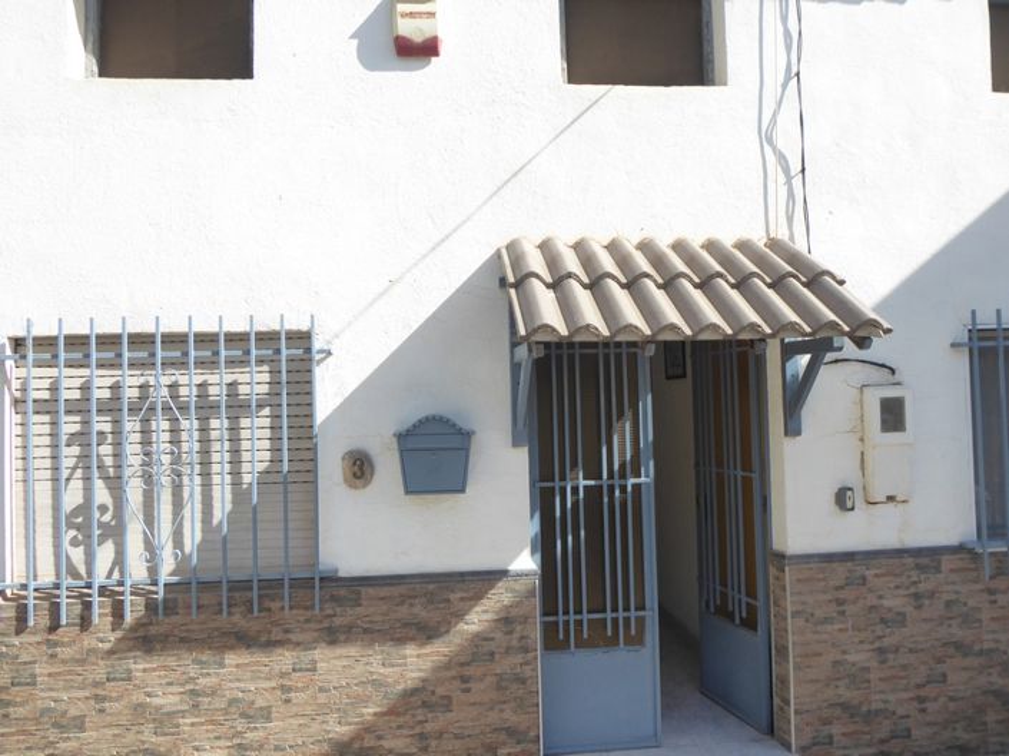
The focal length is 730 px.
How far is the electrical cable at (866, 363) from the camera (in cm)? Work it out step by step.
Opposite edges: (827, 360), (896, 371)
Real size ≈ 33.9 cm
Size in pixels = sqrt((896 - 827)^2 + (371 - 360)^2) = 70 px
Distance = focal length * real size / size in pixels = 730 * 33.9 / 70 = 353.5 cm
